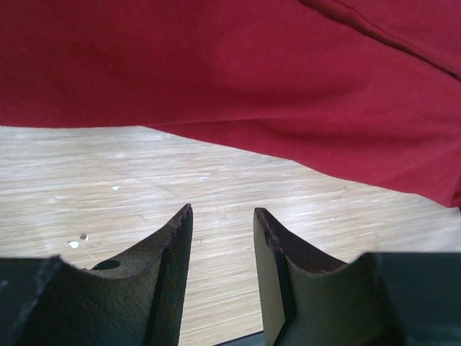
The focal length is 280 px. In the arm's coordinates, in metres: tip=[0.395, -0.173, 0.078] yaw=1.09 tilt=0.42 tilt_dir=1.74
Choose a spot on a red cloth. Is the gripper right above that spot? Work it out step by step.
Red cloth: pixel (344, 89)
Going straight down, the gripper lands at: (195, 149)
Gap right in the image ~ 0.108 m
Gap up in the image ~ 0.035 m
Image right, in the arm's axes = (cos(yaw), sin(yaw)) = (cos(1.09), sin(1.09)) = (0.462, 0.887)
Image up, in the arm's axes = (-sin(yaw), cos(yaw)) = (-0.887, 0.462)
Move = gap right * image right + gap up * image up = 0.108 * (0.462, 0.887) + 0.035 * (-0.887, 0.462) = (0.019, 0.112) m
Goal = tip + move = (0.395, -0.173) + (0.019, 0.112) = (0.414, -0.061) m
Distance to move = sqrt(0.019**2 + 0.112**2) = 0.114 m
Lined up (within 0.02 m)? 0.114 >= 0.02, so no
